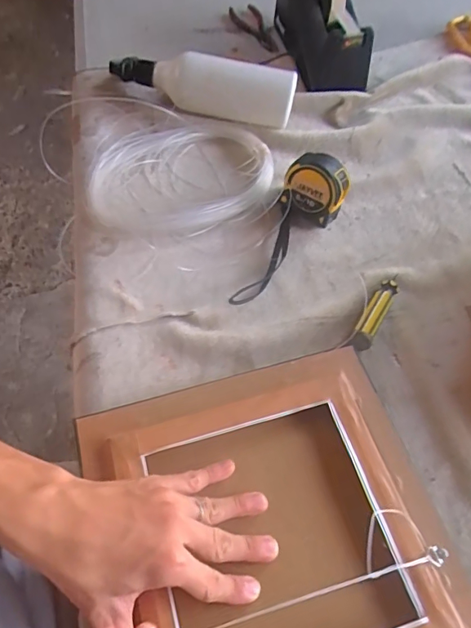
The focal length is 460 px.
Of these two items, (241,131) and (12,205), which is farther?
(12,205)

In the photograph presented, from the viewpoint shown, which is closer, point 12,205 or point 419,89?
point 419,89

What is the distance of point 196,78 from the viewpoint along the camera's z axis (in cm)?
55.3

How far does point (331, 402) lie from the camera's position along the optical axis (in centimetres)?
38.3

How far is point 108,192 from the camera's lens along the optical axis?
0.510 metres

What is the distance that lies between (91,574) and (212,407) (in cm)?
14.8

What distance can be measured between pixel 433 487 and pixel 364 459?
70 millimetres

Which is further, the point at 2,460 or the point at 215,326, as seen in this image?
the point at 215,326

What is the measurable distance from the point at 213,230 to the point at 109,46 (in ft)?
1.422

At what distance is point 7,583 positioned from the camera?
1.035 feet

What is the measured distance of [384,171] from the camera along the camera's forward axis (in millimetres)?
561

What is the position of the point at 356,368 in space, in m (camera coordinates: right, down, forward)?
(0.106, 0.048, 0.408)

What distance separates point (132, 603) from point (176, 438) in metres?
0.111

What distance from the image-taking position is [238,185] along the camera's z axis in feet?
1.710

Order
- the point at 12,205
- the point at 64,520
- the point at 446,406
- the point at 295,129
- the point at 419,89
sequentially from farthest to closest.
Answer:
the point at 12,205, the point at 419,89, the point at 295,129, the point at 446,406, the point at 64,520

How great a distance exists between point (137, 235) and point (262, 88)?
9.42 inches

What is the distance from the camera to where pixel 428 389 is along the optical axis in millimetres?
423

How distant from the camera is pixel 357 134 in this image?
0.579 meters

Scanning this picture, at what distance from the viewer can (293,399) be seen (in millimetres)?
383

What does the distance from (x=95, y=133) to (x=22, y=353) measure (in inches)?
32.41

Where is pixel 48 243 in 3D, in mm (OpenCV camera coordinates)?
(-581, -218, 1429)

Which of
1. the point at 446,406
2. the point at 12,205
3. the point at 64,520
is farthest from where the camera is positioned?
the point at 12,205

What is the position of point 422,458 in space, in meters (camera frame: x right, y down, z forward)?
(0.157, 0.121, 0.393)
